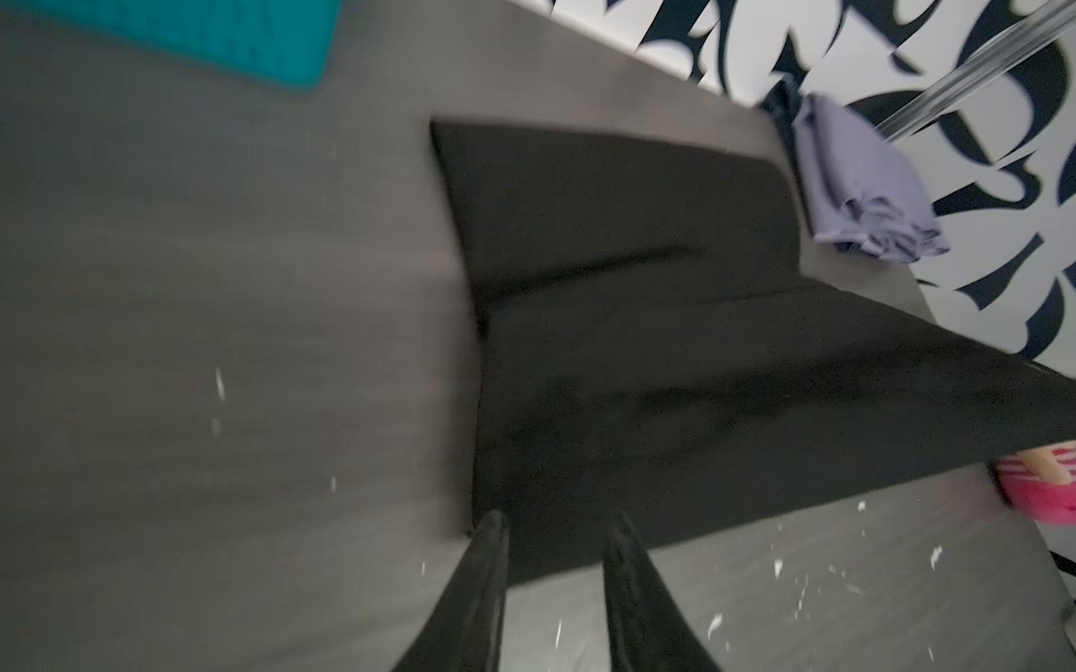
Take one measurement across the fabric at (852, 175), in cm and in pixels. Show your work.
True size ≈ 24.1 cm
Edges: (818, 94), (889, 261)
Size in pixels = √((889 − 818)² + (261 − 94)²) = 181 px
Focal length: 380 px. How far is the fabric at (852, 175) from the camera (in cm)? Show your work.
Distance = focal length × true size ÷ size in pixels = 380 × 24.1 ÷ 181 = 50.6 cm
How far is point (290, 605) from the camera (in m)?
0.162
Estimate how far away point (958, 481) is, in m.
0.438
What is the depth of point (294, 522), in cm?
17.2
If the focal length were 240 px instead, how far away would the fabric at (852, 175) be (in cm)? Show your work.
Distance = focal length × true size ÷ size in pixels = 240 × 24.1 ÷ 181 = 32.0 cm
